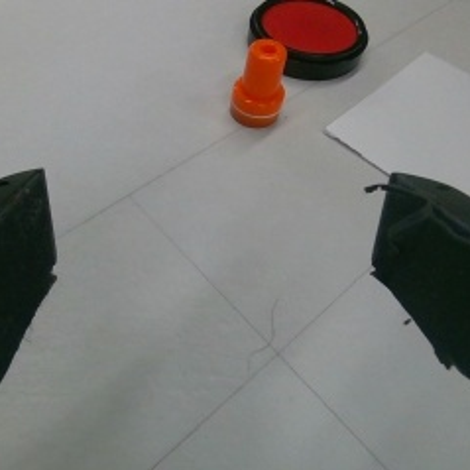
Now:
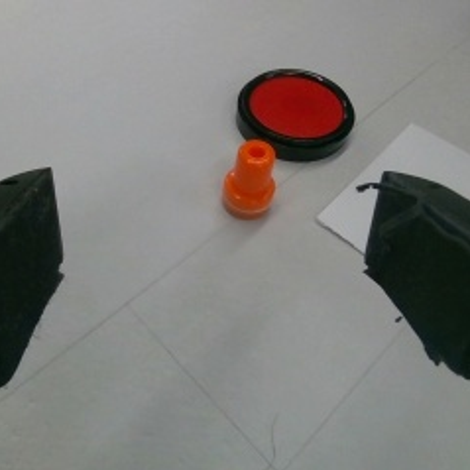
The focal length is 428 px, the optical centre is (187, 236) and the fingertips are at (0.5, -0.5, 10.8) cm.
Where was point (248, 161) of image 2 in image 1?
[260, 57]
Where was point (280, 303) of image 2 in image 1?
[285, 202]
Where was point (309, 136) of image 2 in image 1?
[322, 52]
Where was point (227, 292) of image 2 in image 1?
[231, 189]
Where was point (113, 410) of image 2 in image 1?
[111, 287]
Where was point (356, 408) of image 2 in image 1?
[359, 298]
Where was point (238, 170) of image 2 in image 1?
[248, 69]
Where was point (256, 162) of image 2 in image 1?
[267, 58]
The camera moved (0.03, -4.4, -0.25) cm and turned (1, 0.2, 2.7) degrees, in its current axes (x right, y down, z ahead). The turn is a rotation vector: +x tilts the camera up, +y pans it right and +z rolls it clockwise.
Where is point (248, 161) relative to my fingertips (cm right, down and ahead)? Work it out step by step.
Match in image 1: (260, 57)
Lens distortion: small
Without the rotation = (260, 57) rotated by (-1, -0.2, -2.7) degrees = (250, 63)
Shift in y = 63 - 161 = -98 px
Pixels from centre = 63 - 236 = -173 px
Depth = (focal length · move down - pixels from centre · move ahead) / shift = (428 · (-4.4) - (-173) · (-0.25)) / (-98) = (-1883.2 - 43.25) / (-98) = -1926.45 / (-98) = 19.7 cm
Right of the camera = (x - centre x) · depth / focal length = (248 - 187) · 19.7 / 428 = 2.8 cm
Down from the camera = (y - centre y) · depth / focal length = (161 - 236) · 19.7 / 428 = -3.5 cm
From the fingertips = (right, down, depth) - fingertips = (2.8, -3.5, 19.7) - (0.5, -0.5, 10.8) = (2.3, -3.0, 8.9) cm
Would the fingertips close on that exact spot? no
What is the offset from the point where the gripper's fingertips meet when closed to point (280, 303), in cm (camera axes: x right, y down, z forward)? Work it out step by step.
Match in image 1: (285, 202)
Lens distortion: small
Without the rotation = (285, 202) rotated by (-1, -0.2, -2.7) degrees = (282, 205)
Shift in y = 205 - 303 = -98 px
Pixels from centre = 205 - 236 = -31 px
Depth = (focal length · move down - pixels from centre · move ahead) / shift = (428 · (-4.4) - (-31) · (-0.25)) / (-98) = (-1883.2 - 7.75) / (-98) = -1890.95 / (-98) = 19.3 cm
Right of the camera = (x - centre x) · depth / focal length = (280 - 187) · 19.3 / 428 = 4.2 cm
Down from the camera = (y - centre y) · depth / focal length = (303 - 236) · 19.3 / 428 = 3.0 cm
From the fingertips = (right, down, depth) - fingertips = (4.2, 3.0, 19.3) - (0.5, -0.5, 10.8) = (3.7, 3.5, 8.5) cm
Would the fingertips close on that exact spot? no
